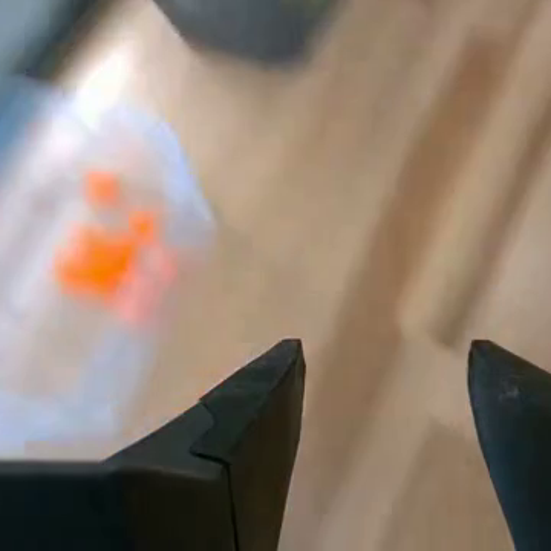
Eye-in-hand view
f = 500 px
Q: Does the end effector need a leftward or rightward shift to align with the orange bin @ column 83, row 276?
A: left
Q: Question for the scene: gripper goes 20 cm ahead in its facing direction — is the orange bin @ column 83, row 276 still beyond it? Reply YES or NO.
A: YES
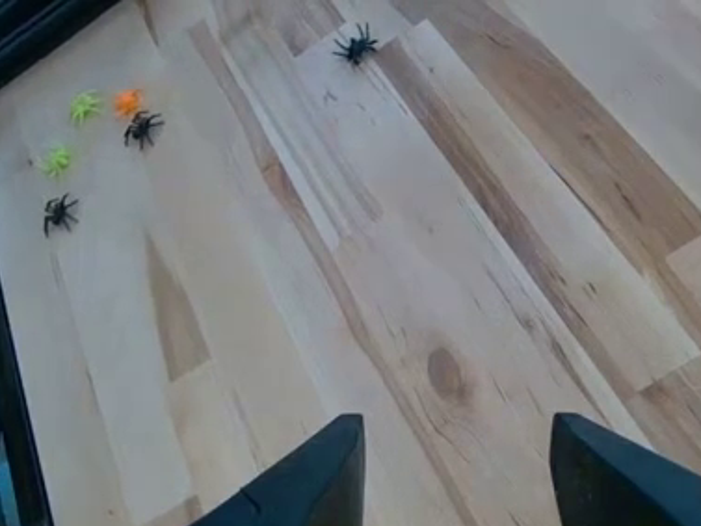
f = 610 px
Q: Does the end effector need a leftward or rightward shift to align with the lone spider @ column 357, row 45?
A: left
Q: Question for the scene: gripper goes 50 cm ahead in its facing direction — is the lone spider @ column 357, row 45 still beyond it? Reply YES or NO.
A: NO
